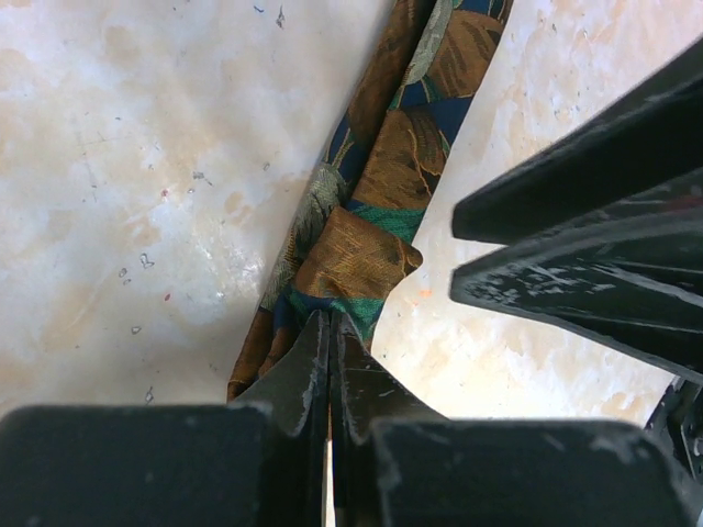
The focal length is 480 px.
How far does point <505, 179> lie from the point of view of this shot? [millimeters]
about 131 mm
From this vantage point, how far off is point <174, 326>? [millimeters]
about 133 mm
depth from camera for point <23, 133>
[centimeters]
about 10.9 cm
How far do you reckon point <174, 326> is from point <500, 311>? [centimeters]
about 9.0 cm
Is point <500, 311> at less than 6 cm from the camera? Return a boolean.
false
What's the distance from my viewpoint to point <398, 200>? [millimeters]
about 164 mm
